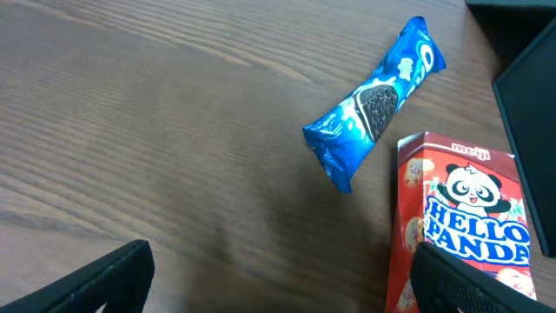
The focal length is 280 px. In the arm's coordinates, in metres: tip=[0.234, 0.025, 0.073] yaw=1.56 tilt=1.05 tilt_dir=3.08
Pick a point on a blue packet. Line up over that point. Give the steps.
Blue packet: pixel (342, 135)
Where the gripper would land: (263, 294)
Gap right in the picture: about 0.045 m
Gap up in the picture: about 0.089 m
Picture right, in the arm's axes = (cos(yaw), sin(yaw)) = (cos(1.56), sin(1.56)) = (0.011, 1.000)
Picture up, in the arm's axes = (-sin(yaw), cos(yaw)) = (-1.000, 0.011)
Move = gap right * picture right + gap up * picture up = 0.045 * (0.011, 1.000) + 0.089 * (-1.000, 0.011) = (-0.089, 0.046) m
Goal = tip + move = (0.234, 0.025) + (-0.089, 0.046) = (0.145, 0.071) m
Length of the move = sqrt((-0.089)^2 + 0.046^2) = 0.100 m
Lined up before the move (within 0.02 m)? 0.100 >= 0.02, so no
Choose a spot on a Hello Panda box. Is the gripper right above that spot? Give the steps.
Hello Panda box: pixel (460, 211)
Where the gripper would land: (263, 294)
Gap right in the picture: about 0.107 m
Gap up in the picture: about 0.037 m
Picture right, in the arm's axes = (cos(yaw), sin(yaw)) = (cos(1.56), sin(1.56)) = (0.011, 1.000)
Picture up, in the arm's axes = (-sin(yaw), cos(yaw)) = (-1.000, 0.011)
Move = gap right * picture right + gap up * picture up = 0.107 * (0.011, 1.000) + 0.037 * (-1.000, 0.011) = (-0.036, 0.107) m
Goal = tip + move = (0.234, 0.025) + (-0.036, 0.107) = (0.198, 0.132) m
Length of the move = sqrt((-0.036)^2 + 0.107^2) = 0.113 m
Lined up (within 0.02 m)? 0.113 >= 0.02, so no
